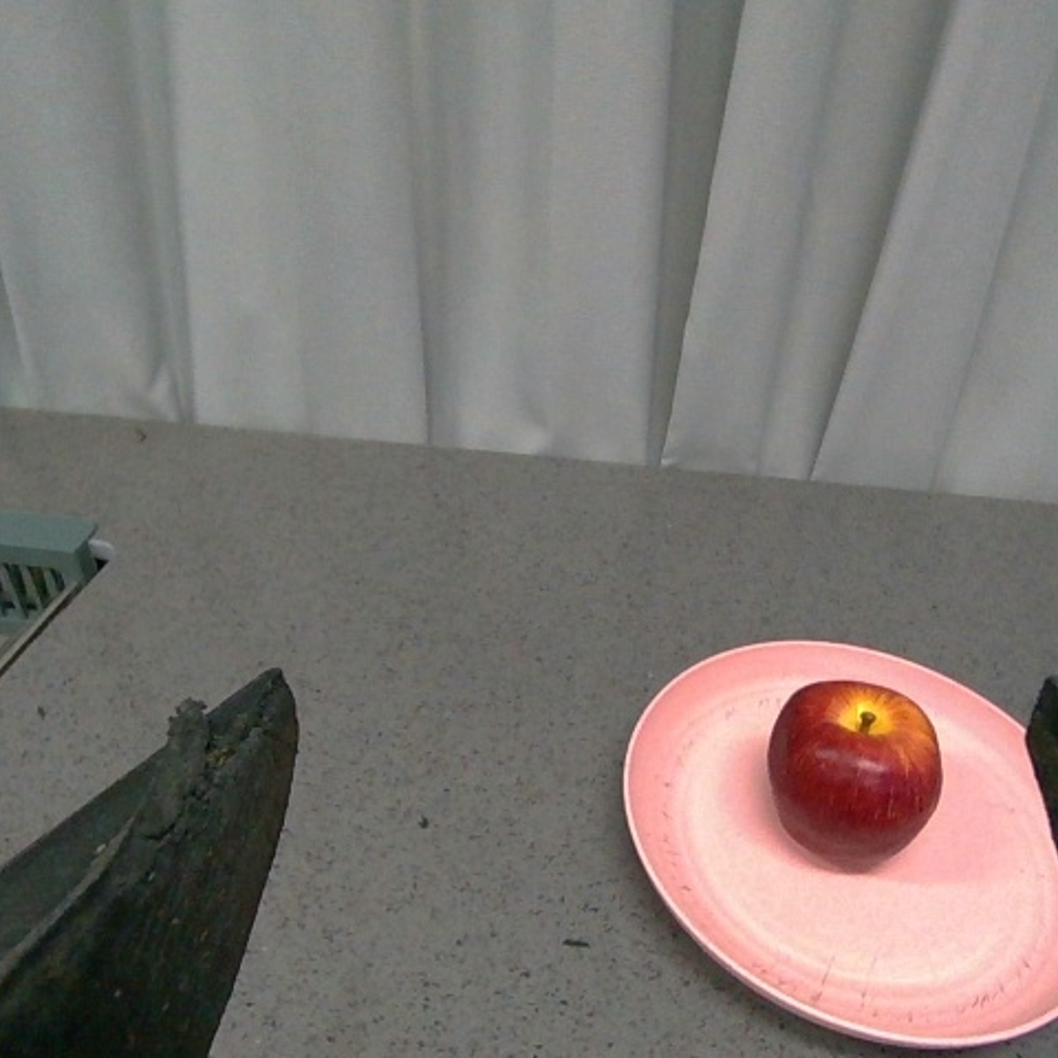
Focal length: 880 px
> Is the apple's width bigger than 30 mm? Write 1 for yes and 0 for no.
1
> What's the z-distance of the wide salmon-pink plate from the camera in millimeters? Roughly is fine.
About 379 mm from the camera.
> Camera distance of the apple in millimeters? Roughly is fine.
I'd say 383 mm.
